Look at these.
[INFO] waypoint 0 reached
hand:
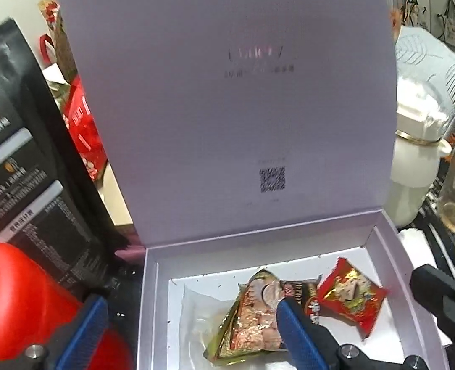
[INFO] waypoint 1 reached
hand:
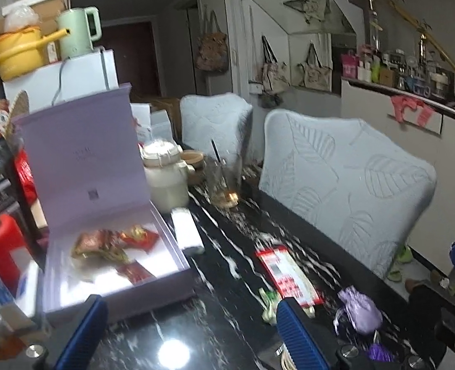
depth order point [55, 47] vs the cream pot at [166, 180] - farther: Point [55, 47]
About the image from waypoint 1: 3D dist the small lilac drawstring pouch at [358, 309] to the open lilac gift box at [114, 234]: 42.5cm
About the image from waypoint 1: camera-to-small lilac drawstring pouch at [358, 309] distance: 28.5cm
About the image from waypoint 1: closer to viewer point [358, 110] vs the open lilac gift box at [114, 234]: The open lilac gift box at [114, 234]
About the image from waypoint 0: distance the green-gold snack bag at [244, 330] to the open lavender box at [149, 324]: 7.2cm
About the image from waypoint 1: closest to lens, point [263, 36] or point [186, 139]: Point [186, 139]
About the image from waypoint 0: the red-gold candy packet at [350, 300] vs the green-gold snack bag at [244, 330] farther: The red-gold candy packet
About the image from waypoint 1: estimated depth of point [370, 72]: 146.9cm
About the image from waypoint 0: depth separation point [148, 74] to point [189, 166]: 3.2cm
